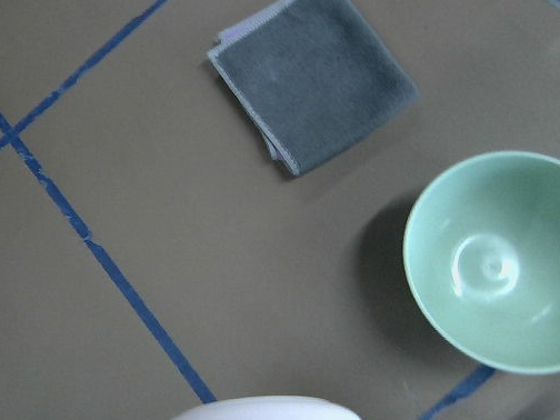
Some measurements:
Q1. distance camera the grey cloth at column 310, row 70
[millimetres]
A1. 411

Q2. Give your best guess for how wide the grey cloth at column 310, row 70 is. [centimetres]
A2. 11.8

